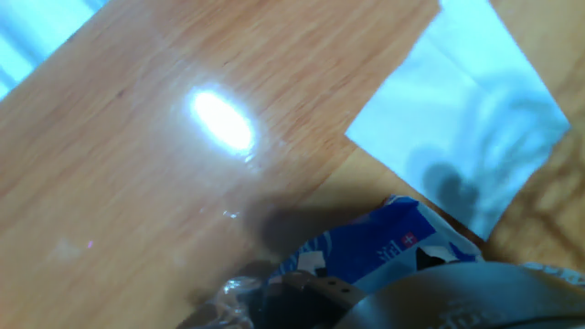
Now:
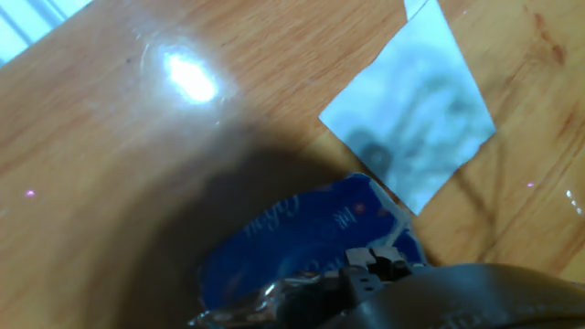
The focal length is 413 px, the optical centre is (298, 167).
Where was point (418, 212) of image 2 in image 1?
[486, 237]
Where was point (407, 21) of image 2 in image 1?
[440, 10]
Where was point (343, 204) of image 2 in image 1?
[387, 236]
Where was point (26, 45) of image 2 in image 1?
[7, 89]
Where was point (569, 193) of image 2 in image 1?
out of view
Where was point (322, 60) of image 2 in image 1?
[343, 67]
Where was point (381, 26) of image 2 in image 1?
[410, 18]
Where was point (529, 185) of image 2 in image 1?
out of view
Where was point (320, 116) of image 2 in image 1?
[347, 132]
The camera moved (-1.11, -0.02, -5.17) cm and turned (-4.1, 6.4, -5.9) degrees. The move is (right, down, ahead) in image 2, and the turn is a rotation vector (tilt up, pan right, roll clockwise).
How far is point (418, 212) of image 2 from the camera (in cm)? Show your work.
Match in image 1: (486, 237)
Lens distortion: small
Without the rotation = (486, 237) rotated by (4.1, -6.4, 5.9) degrees = (425, 220)
Disparity in y = 220 − 212 = 8 px, too small to triangulate
Depth by eye ≈ 33.9 cm
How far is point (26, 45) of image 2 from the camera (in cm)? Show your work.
Match in image 1: (7, 89)
Lens distortion: small
Without the rotation = (7, 89) rotated by (4.1, -6.4, 5.9) degrees = (-63, 13)
Disparity in x = -63 − 26 = -89 px
Pixels from centre = -63 − 298 = -361 px
Depth = (focal length × move right − pixels from centre × move ahead) ÷ disparity = (413 × (-1.11) − (-361) × (-5.17)) ÷ (-89) = (-458.43 − 1866.37) ÷ (-89) = -2324.8 ÷ (-89) = 26.1 cm
